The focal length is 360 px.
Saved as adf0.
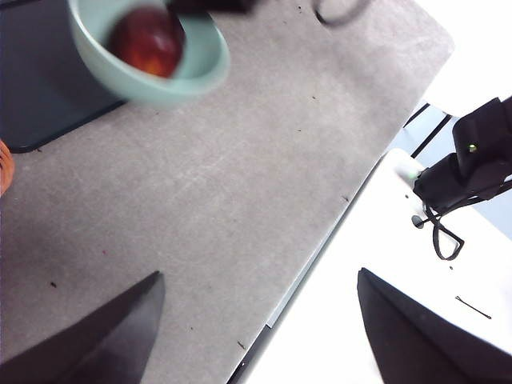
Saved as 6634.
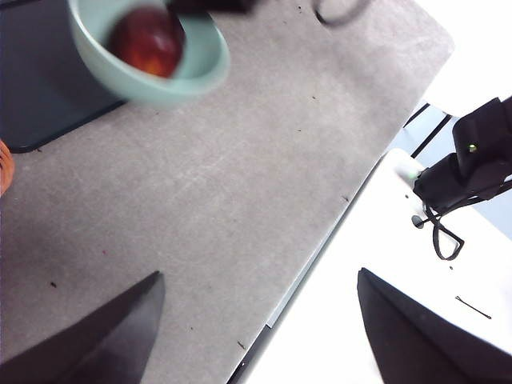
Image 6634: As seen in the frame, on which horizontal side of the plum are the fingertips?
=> right
